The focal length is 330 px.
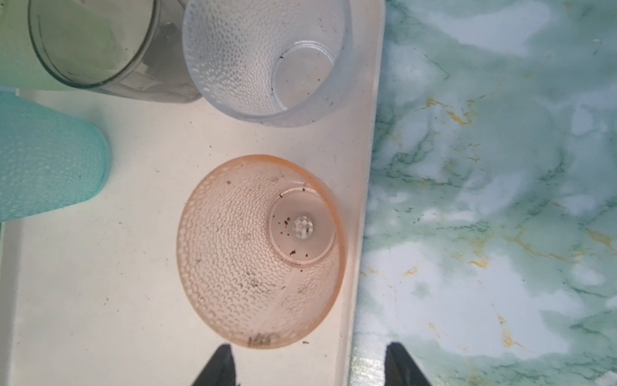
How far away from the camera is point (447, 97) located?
193 mm

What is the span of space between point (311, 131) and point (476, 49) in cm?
10.6

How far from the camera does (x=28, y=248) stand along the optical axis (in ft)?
0.85

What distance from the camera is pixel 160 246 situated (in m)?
0.23

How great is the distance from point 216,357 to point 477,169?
170 millimetres

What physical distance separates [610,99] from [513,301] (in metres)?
0.12

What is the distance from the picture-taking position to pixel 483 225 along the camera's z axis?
0.19 metres

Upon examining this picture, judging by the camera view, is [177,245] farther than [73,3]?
No

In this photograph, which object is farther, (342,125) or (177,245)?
(342,125)

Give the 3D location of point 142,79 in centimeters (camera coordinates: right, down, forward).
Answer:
(-8.1, -5.3, 15.8)

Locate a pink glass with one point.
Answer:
(259, 250)

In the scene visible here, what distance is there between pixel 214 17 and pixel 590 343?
25.2 cm

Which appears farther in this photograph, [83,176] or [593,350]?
[83,176]

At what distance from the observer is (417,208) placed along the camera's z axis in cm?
19.9

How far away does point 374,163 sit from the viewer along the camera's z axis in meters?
0.20

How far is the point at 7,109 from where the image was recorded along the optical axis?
0.563 ft

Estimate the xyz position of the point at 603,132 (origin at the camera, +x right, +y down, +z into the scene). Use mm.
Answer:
(160, -31, 177)

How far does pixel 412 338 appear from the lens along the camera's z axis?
0.20m
